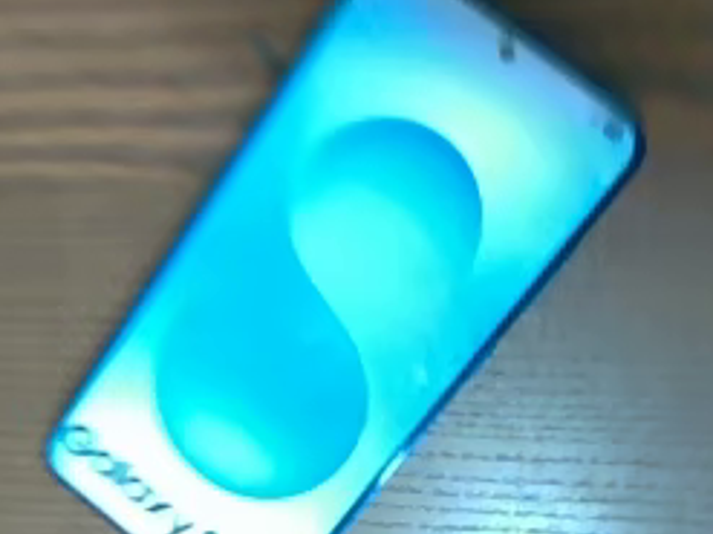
Input: Camera-to-point (140,73) range? Roughly is fine.
Output: 24 cm
Input: i need the depth for point (50,18)
Roughly is fine.
Output: 24 cm
Input: Could you work out the distance between point (50,18) and point (463,342)? Roughly is fine.
Output: 13 cm
Input: How far back from the lens is point (420,90)? Roughly is fine.
Output: 22 cm
